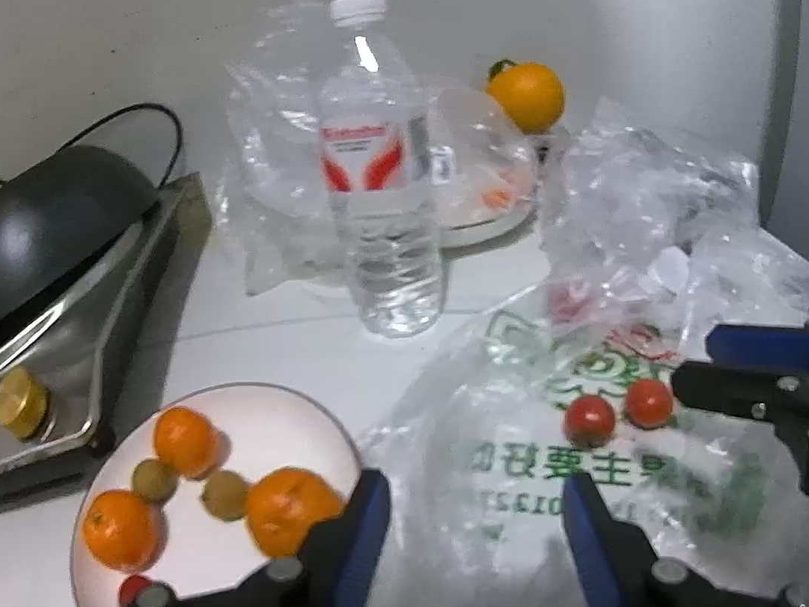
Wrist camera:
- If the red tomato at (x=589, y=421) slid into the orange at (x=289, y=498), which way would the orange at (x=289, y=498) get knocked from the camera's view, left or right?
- Left.
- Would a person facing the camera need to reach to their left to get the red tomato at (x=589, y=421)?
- Yes.
